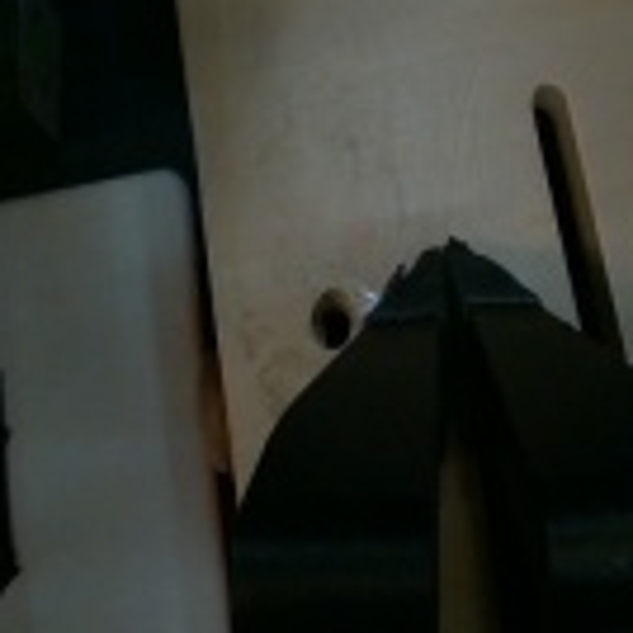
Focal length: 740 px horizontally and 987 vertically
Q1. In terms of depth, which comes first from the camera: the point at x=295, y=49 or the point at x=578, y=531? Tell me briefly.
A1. That's the point at x=578, y=531.

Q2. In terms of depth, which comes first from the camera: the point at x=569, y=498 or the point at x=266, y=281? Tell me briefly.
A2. That's the point at x=569, y=498.

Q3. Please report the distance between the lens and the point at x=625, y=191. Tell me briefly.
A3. 14.2 centimetres, roughly.

